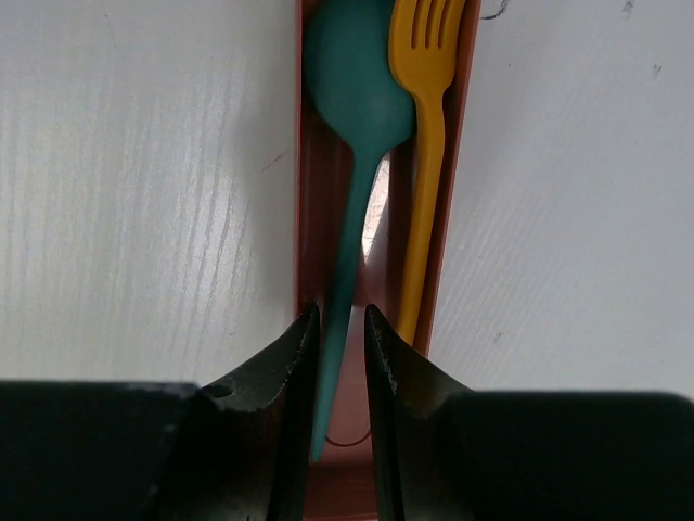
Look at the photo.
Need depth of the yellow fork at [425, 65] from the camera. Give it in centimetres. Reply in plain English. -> Along the camera's viewing axis, the yellow fork at [425, 65] is 11.4 centimetres out.
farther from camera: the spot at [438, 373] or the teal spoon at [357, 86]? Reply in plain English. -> Of the spot at [438, 373] and the teal spoon at [357, 86], the camera is farther from the teal spoon at [357, 86].
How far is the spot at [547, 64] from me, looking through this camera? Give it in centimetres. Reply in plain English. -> The spot at [547, 64] appears at a camera distance of 13.3 centimetres.
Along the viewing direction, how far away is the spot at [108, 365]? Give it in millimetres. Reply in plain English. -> The camera sees the spot at [108, 365] at a depth of 156 millimetres.
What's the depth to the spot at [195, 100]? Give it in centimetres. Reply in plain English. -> The spot at [195, 100] lies at roughly 12.4 centimetres from the camera.
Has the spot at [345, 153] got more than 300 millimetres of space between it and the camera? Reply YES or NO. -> NO
